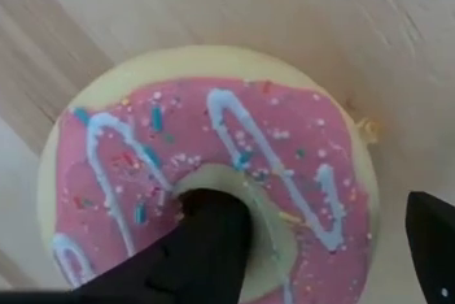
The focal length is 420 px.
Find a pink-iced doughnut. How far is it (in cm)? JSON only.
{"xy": [256, 133], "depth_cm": 8.3}
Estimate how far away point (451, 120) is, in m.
0.11
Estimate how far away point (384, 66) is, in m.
0.11
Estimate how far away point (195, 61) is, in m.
0.09
